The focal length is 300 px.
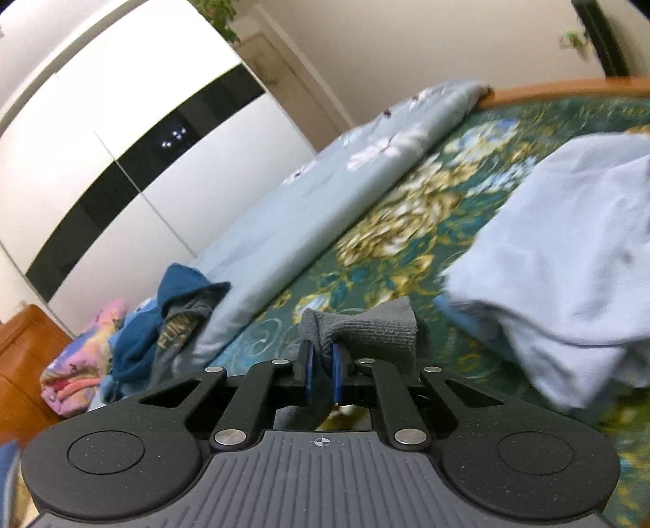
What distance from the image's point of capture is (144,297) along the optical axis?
1.747m

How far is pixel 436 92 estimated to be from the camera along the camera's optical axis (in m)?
0.795

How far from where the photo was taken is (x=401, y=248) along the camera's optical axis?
43.3 cm

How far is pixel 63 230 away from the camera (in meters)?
1.434

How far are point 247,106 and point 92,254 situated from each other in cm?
138.8

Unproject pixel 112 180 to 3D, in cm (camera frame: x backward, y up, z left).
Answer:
(-150.3, 60.6, 131.0)

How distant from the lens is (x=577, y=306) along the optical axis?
13.4cm

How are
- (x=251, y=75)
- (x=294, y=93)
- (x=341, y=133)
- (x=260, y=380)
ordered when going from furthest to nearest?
(x=341, y=133) → (x=294, y=93) → (x=251, y=75) → (x=260, y=380)

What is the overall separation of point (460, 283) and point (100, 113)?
2157mm

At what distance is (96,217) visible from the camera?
1514 millimetres

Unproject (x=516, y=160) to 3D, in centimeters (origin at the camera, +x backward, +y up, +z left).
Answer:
(-39.5, 19.1, -31.9)

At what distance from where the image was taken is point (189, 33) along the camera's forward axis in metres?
1.392

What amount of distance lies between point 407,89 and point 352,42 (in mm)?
684

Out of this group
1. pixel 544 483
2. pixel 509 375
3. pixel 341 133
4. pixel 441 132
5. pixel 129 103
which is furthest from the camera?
pixel 341 133

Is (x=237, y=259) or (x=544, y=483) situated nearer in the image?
(x=544, y=483)

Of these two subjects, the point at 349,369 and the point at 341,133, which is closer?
the point at 349,369

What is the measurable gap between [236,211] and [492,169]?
5.497 ft

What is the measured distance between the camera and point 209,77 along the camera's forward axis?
155.1 centimetres

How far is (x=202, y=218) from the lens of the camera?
1.791 m

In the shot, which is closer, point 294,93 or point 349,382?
point 349,382

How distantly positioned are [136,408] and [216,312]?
0.569 metres

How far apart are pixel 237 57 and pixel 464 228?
1.992 metres

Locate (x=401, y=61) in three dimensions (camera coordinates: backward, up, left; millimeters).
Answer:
(-1899, 1699, -629)
